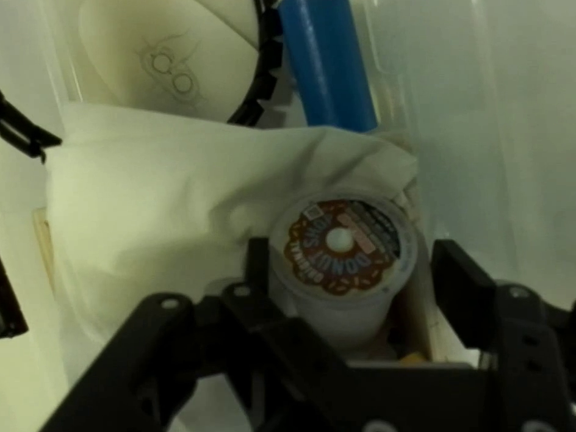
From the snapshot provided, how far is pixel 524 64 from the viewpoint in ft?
0.702

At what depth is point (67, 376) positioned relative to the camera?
134mm

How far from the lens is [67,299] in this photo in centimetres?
14.2

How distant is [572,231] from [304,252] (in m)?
0.155

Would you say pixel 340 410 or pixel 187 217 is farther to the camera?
pixel 187 217

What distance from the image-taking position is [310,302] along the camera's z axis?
143mm

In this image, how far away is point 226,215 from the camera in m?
0.147

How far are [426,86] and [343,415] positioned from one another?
177 mm

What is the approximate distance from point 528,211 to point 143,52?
0.644ft

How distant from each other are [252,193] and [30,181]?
0.087 meters

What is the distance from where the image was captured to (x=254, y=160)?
0.456ft

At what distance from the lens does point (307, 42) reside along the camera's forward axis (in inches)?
7.23

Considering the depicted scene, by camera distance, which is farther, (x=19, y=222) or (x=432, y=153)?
(x=432, y=153)

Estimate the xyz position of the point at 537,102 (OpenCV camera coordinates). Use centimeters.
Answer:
(11.7, -5.4, 21.7)

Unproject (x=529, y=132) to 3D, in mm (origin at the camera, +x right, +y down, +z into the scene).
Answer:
(114, -40, 219)

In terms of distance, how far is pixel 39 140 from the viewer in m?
0.149

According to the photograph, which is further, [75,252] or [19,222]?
[19,222]

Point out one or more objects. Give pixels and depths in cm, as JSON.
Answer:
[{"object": "coffee pod", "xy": [343, 259], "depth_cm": 14.7}, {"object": "white tissue", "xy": [148, 191], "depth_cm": 13.8}, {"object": "blue cylinder", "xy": [327, 63], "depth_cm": 18.4}, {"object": "box", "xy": [433, 337], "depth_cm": 16.1}]
